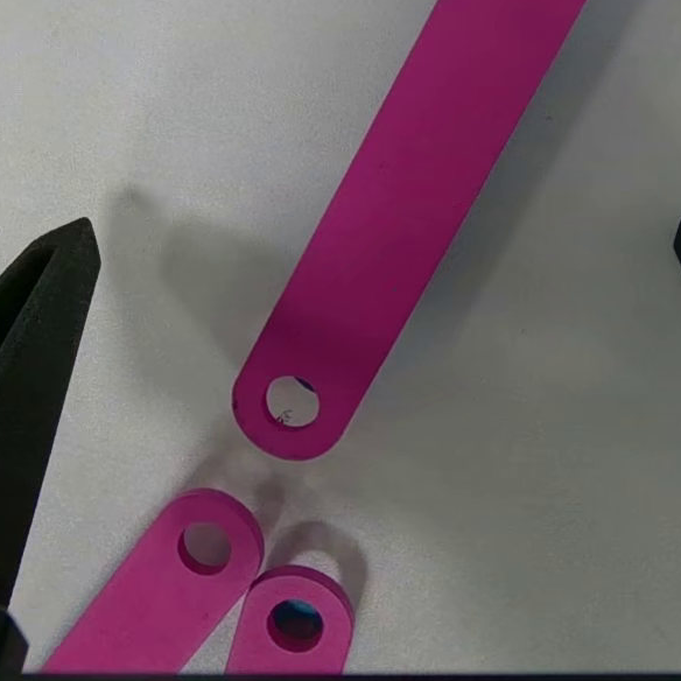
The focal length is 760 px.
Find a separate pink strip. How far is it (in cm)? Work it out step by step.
Pixel: (267, 652)
Opposite edges: (239, 619), (352, 621)
Size in the image = sqrt((352 - 239)**2 + (621 - 619)**2) = 113 px
Actual size ~ 1.9 cm
Distance = focal length * actual size / size in the image = 760 * 1.9 / 113 = 12.8 cm
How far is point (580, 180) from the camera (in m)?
0.13
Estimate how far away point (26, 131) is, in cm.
13.9
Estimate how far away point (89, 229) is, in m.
0.12
